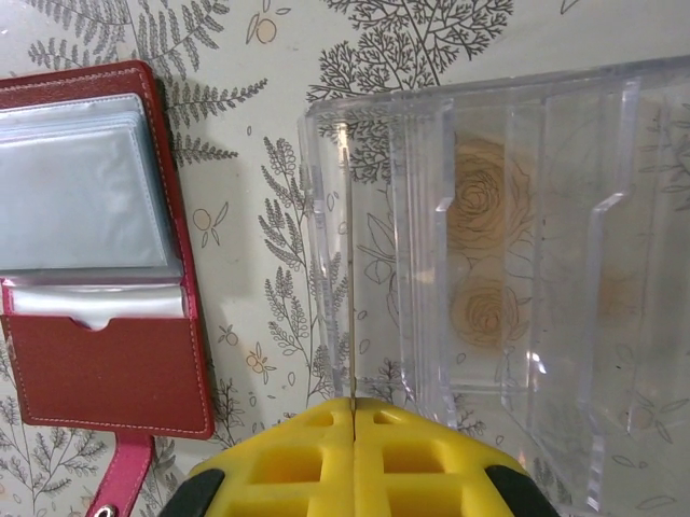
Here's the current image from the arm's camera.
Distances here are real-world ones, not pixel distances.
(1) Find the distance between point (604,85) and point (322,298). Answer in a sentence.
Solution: It's about 4.6 inches.
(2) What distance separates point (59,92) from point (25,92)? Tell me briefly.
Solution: About 0.6 inches apart.
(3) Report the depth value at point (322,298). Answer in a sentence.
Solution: It's about 6.5 inches away.
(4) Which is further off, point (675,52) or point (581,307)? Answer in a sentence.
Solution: Point (581,307) is more distant.
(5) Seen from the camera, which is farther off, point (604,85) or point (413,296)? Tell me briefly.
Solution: Point (413,296), I'd say.
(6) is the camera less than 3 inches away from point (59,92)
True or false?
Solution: False
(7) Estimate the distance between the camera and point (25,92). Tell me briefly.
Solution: 6.4 inches, roughly.
